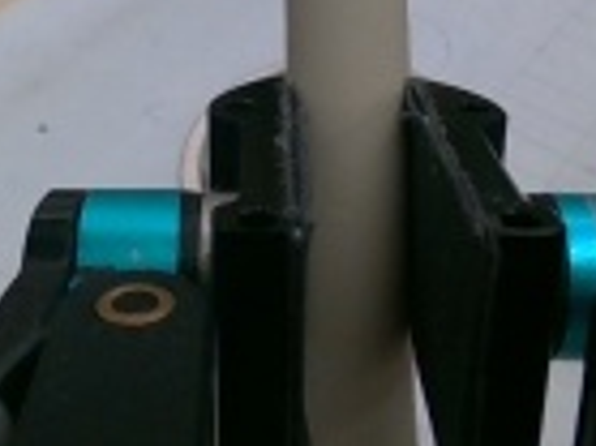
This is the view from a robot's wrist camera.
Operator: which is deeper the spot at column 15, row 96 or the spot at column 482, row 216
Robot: The spot at column 15, row 96
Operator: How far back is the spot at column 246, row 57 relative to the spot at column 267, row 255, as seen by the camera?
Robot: ~422mm
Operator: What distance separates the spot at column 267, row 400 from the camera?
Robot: ~81mm
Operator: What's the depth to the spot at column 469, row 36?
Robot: ~505mm
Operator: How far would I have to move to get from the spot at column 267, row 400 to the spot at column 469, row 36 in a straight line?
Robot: ~450mm
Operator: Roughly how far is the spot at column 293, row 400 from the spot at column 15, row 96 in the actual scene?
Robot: ~437mm
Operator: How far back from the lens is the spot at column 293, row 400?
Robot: ~82mm
